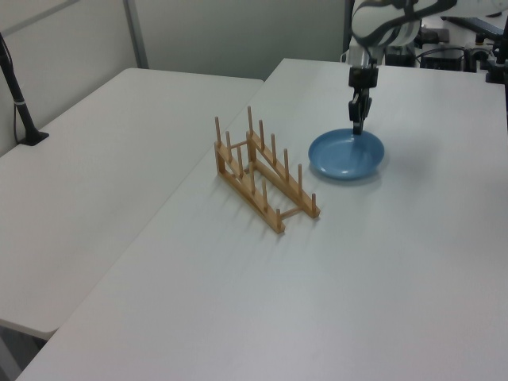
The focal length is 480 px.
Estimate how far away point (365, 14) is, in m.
1.104
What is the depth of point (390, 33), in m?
1.120
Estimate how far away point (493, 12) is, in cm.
98.5
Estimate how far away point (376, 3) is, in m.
1.094
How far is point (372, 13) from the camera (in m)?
1.094
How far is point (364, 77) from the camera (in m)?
1.261
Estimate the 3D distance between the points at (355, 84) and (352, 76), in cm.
2.3
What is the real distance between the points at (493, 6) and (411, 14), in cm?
15.7
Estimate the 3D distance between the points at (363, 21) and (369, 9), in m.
0.028
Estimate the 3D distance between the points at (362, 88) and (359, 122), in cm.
9.5
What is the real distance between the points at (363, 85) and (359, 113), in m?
0.072
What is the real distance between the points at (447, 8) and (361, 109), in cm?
36.2
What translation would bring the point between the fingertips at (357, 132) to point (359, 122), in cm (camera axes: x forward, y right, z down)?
-2.4, 0.1, -2.5
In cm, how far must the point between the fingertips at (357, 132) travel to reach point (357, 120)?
4.2
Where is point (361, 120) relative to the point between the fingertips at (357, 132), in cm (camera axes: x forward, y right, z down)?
-2.9, 0.5, -3.1
